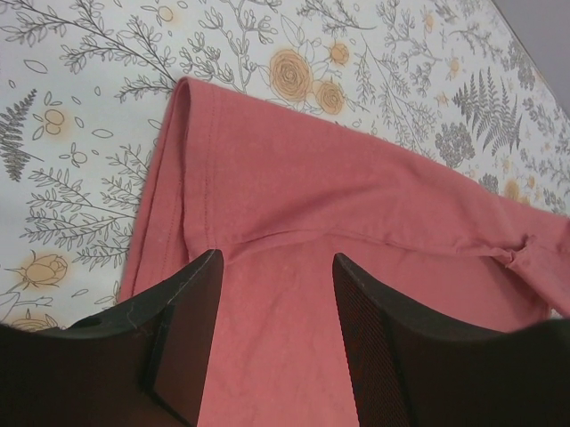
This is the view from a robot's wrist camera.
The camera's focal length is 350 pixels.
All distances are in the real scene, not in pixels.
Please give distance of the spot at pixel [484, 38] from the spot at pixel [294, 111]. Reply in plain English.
They're about 29.8 cm apart.
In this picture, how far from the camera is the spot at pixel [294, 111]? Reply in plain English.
26.4 cm.
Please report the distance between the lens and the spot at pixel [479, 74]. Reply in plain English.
Roughly 40.3 cm.
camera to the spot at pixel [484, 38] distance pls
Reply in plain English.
Around 40.5 cm.
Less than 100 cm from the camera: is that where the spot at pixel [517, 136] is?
yep
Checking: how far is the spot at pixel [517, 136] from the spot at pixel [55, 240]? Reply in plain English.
Looks like 52.5 cm.
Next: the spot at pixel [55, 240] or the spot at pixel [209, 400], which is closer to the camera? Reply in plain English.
The spot at pixel [55, 240] is closer to the camera.
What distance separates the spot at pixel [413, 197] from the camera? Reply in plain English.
About 33.6 cm from the camera.
